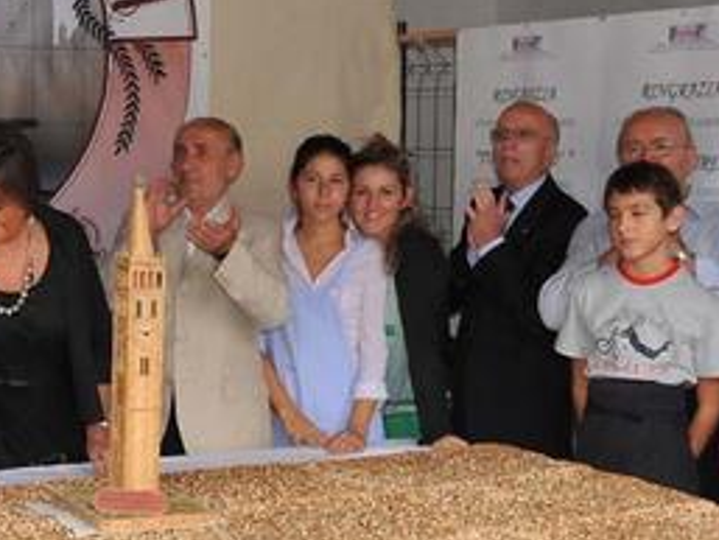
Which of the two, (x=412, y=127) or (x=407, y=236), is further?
(x=412, y=127)

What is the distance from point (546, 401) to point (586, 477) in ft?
3.68

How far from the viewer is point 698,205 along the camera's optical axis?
4229mm

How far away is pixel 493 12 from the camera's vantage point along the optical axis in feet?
21.6

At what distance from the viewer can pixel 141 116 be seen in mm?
4778

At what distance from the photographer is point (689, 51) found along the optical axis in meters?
4.54

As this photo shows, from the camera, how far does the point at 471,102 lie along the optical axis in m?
5.20

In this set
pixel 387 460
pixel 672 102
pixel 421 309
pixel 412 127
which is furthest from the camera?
pixel 412 127

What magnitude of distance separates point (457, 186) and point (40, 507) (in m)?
3.02

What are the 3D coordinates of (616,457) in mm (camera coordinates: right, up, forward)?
(490, -358, 3308)

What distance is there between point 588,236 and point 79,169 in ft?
5.10

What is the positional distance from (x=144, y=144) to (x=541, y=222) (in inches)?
52.7

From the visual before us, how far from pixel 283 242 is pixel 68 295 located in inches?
32.1

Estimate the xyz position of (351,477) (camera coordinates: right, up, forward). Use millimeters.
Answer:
(-13, -322, 2674)

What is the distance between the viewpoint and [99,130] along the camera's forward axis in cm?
473

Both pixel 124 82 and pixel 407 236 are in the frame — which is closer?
pixel 407 236

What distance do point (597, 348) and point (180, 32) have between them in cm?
192

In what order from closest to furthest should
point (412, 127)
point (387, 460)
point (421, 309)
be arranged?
1. point (387, 460)
2. point (421, 309)
3. point (412, 127)

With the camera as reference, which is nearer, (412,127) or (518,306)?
(518,306)

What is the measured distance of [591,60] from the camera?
15.8ft

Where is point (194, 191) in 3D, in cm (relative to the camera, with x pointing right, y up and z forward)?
(-35, 17, 370)

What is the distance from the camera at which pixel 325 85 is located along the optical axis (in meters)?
5.08

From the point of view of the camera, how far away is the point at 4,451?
2934 mm
